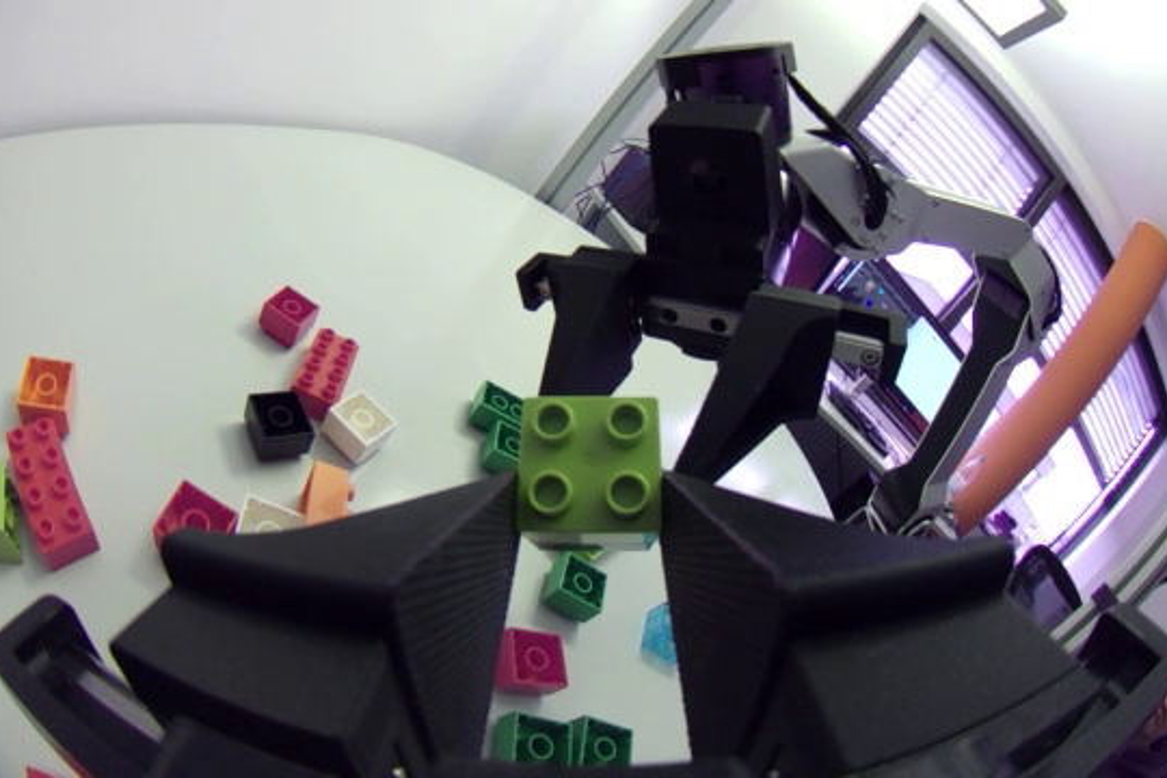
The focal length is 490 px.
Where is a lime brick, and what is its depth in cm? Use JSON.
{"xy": [588, 452], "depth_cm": 10.8}
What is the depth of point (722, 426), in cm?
12.9
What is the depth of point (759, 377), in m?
0.13
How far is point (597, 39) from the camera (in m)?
1.04
